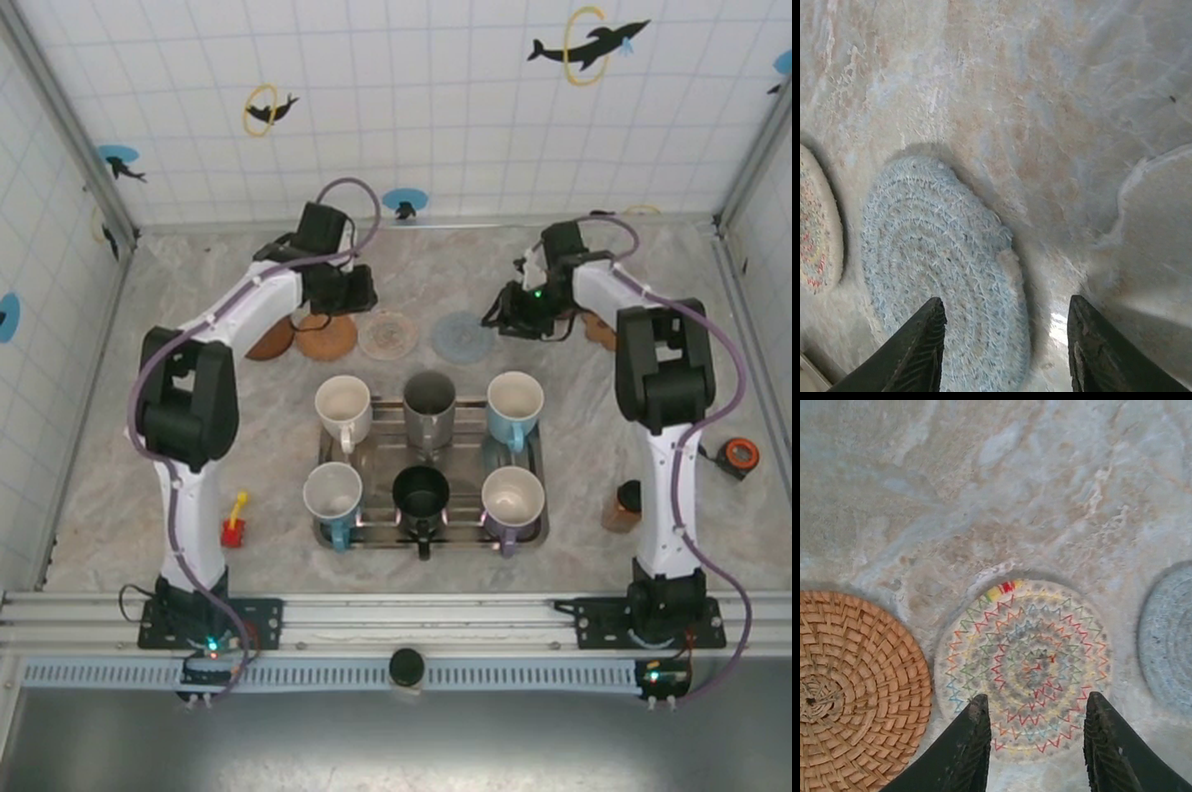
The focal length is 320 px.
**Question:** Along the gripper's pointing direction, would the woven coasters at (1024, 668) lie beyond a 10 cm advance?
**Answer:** no

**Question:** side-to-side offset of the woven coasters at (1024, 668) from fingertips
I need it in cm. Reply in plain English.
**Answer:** About 0.7 cm to the left, I think.

